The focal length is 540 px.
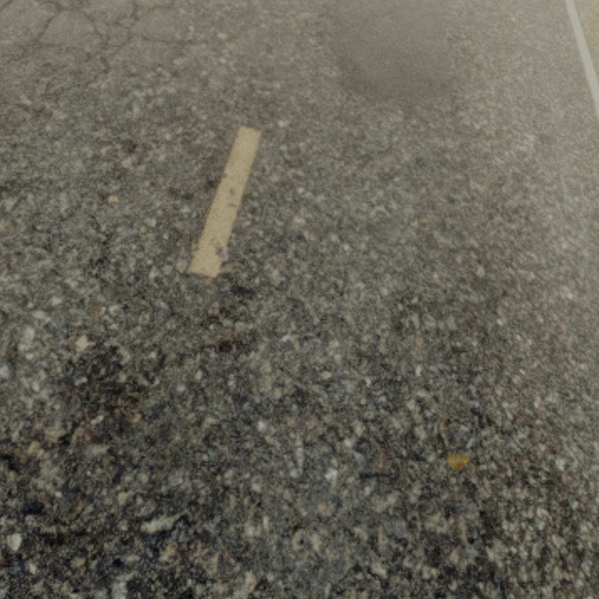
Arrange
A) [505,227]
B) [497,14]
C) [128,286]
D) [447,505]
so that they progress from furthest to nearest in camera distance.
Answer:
[497,14]
[505,227]
[128,286]
[447,505]

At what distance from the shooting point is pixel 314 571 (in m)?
2.55

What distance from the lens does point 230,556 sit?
8.16ft

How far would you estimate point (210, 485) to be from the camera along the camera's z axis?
265cm

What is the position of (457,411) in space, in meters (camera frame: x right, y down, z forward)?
(0.97, 0.70, 3.31)

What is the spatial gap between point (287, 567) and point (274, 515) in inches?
9.7

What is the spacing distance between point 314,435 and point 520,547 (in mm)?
1287

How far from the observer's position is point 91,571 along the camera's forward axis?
2.30m

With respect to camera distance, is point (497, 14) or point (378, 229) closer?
point (378, 229)

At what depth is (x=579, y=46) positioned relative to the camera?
7047mm

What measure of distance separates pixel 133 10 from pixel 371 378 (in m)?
3.89

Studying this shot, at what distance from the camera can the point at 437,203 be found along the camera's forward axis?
439 centimetres

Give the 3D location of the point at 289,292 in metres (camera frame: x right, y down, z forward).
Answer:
(-0.07, -0.04, 3.47)

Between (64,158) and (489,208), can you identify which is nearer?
(64,158)

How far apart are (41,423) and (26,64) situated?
2921 mm

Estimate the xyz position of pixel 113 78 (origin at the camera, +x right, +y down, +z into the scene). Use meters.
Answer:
(-1.46, -1.72, 4.22)

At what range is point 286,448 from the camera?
9.40 ft

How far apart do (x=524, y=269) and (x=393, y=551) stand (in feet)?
8.24

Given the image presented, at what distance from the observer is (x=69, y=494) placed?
2.45 meters

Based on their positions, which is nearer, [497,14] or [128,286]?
[128,286]

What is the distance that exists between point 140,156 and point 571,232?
3612mm

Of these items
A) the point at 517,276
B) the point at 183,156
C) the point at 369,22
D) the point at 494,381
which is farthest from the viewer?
the point at 369,22

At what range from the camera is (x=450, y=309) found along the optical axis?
12.4 ft
